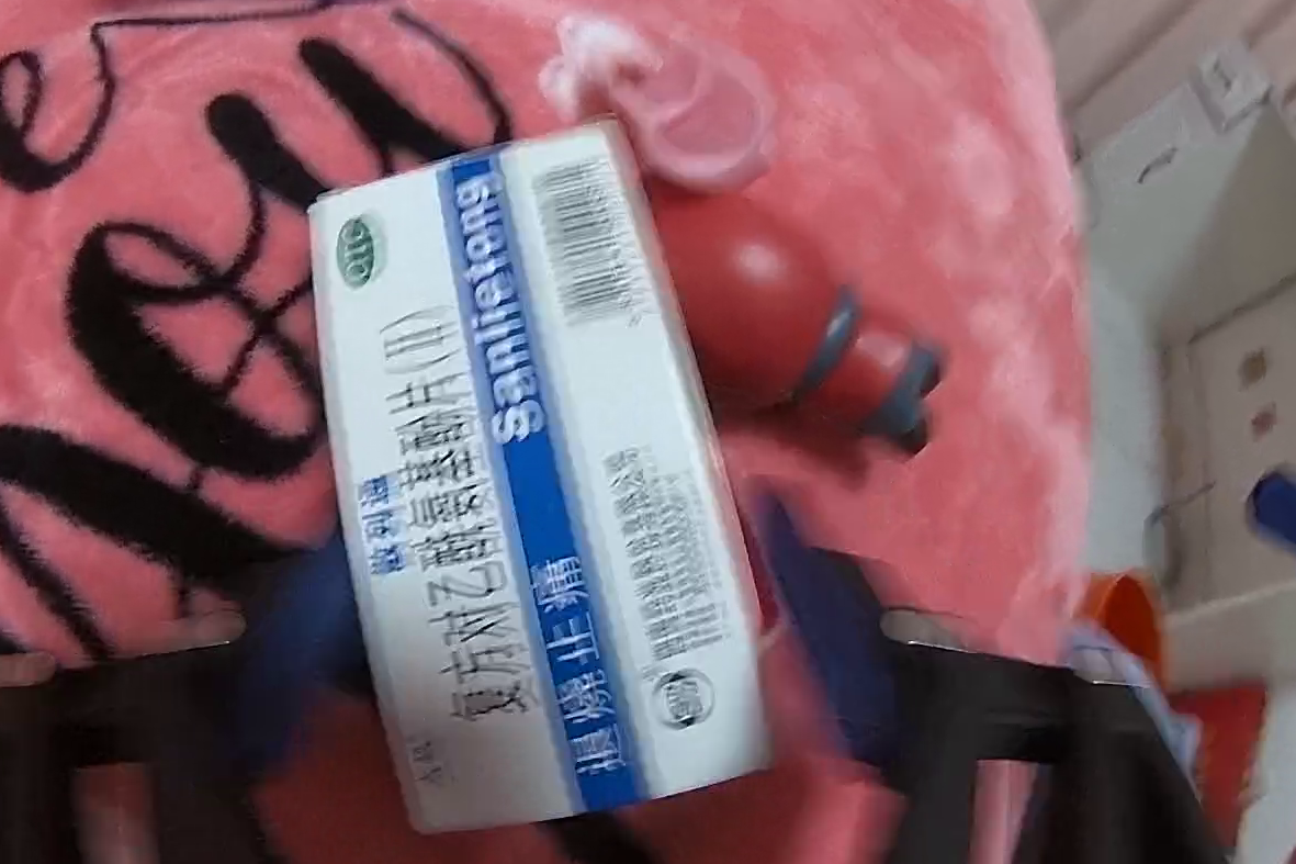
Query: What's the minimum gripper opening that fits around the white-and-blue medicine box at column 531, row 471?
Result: I'd estimate 0.06 m.
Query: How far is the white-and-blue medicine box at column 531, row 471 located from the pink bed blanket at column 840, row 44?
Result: Best guess: 0.22 m.
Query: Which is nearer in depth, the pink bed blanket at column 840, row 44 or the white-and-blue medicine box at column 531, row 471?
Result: The white-and-blue medicine box, it seems.
